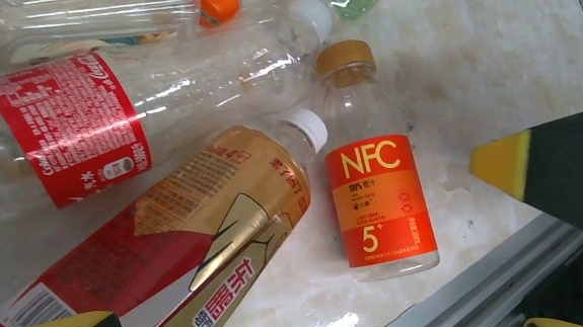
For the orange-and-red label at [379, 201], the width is 0.05 metres.
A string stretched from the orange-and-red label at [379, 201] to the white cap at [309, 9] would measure 0.13 metres.
